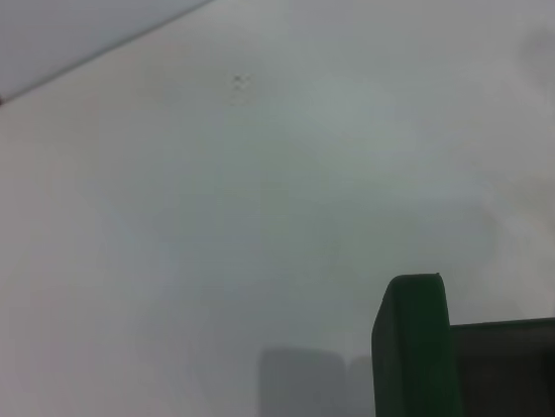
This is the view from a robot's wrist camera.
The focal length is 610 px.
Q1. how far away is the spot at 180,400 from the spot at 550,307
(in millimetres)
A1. 198 millimetres

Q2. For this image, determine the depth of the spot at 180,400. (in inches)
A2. 11.5 inches

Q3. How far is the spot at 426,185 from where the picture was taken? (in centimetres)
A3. 37.0 centimetres

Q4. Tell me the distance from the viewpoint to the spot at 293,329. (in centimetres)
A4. 31.5 centimetres

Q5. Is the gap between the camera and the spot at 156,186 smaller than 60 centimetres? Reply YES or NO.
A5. YES

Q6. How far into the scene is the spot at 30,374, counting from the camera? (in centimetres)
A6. 29.8 centimetres

